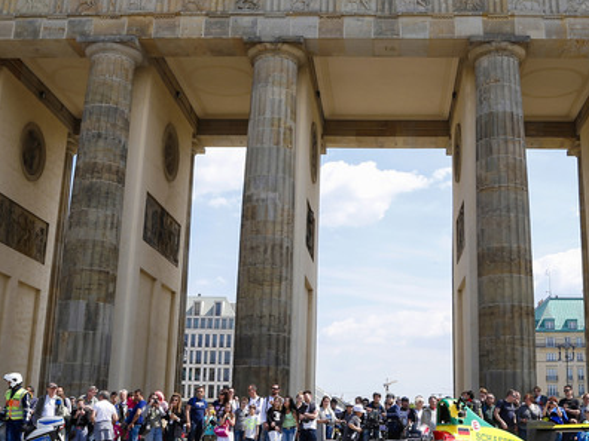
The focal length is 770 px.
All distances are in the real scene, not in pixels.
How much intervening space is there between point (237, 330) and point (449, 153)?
49.3 ft

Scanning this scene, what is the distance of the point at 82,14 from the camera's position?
84.8ft

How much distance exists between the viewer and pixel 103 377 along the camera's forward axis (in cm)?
2297

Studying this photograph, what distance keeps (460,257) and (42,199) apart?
15.9m

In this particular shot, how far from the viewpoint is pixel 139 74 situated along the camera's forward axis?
88.0ft

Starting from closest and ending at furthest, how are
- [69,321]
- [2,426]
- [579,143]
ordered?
1. [2,426]
2. [69,321]
3. [579,143]

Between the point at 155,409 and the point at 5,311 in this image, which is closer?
the point at 155,409

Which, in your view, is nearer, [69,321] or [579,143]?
[69,321]

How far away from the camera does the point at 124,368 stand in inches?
963

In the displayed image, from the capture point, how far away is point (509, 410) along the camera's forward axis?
1796 cm

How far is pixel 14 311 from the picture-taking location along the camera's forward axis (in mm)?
28747

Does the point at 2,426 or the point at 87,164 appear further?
the point at 87,164

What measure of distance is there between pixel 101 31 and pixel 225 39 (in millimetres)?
3990

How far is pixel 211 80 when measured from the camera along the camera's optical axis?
3015 centimetres

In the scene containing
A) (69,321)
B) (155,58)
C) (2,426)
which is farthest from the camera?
(155,58)

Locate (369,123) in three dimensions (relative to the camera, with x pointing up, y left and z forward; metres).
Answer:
(4.28, -3.34, 33.92)

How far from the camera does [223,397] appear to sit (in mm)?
19397

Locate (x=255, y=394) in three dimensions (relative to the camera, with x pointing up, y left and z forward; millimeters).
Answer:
(-4375, 949, 19905)

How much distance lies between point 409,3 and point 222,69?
25.9 ft

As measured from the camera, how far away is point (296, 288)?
25029mm

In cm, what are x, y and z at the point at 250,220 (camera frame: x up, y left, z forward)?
(1, 126, 2332)

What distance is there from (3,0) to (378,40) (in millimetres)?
12281

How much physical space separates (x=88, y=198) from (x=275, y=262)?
5.89m
